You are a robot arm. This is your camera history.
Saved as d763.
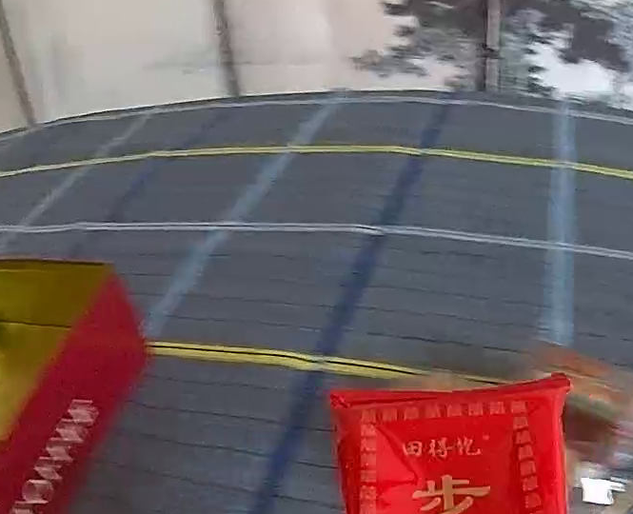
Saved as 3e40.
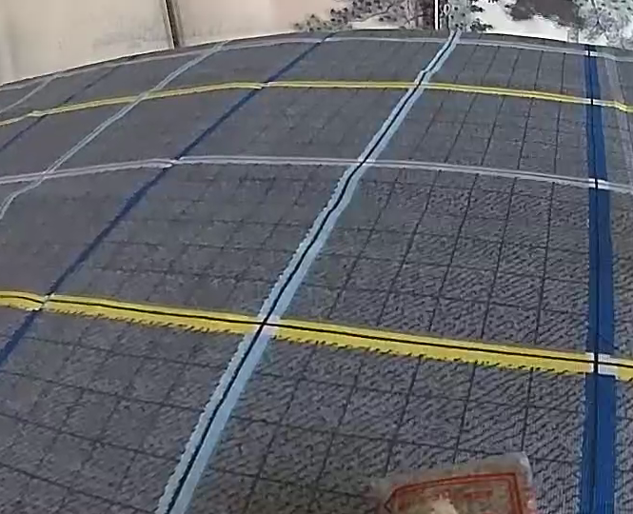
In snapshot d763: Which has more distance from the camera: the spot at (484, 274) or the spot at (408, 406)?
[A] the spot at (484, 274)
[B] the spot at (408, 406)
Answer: A
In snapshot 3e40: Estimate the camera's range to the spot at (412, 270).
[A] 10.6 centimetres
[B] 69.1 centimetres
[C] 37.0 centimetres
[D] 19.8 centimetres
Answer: D
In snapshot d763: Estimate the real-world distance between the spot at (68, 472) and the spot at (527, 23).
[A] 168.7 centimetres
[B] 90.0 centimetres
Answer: B
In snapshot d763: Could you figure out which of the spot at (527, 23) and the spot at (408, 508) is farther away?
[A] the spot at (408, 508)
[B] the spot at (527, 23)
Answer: B
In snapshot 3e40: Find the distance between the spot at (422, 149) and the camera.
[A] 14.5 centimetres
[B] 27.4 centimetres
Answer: B
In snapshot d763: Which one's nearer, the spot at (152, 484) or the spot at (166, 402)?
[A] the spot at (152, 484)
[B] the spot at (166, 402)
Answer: A
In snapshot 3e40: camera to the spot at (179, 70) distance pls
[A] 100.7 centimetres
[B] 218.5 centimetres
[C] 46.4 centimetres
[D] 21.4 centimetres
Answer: C
